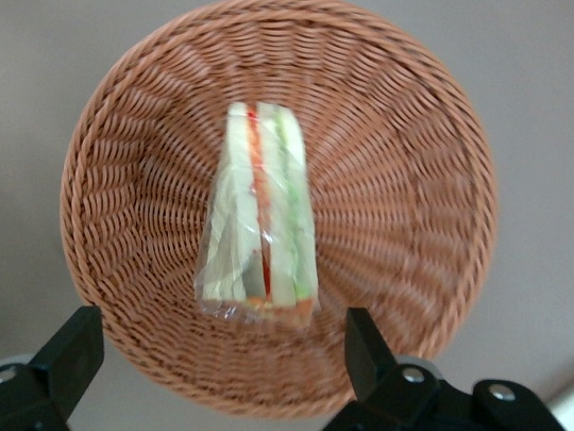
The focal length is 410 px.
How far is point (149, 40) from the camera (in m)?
0.259
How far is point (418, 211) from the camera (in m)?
0.310
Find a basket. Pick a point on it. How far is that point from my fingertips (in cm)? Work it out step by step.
Where the fingertips would meet: pixel (227, 313), depth ~ 16.3 cm
Basket: pixel (127, 112), depth ~ 28.6 cm
Ahead = object depth - fingertip depth = 28.6 - 16.3 = 12.3 cm
Right of the fingertips ~ -7.9 cm
Down from the fingertips ~ -10.0 cm
Distance = sqrt(ahead**2 + right**2 + down**2) = sqrt(12.3**2 + (-7.9)**2 + (-10.0)**2) = 17.7 cm
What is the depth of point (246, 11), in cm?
25.7
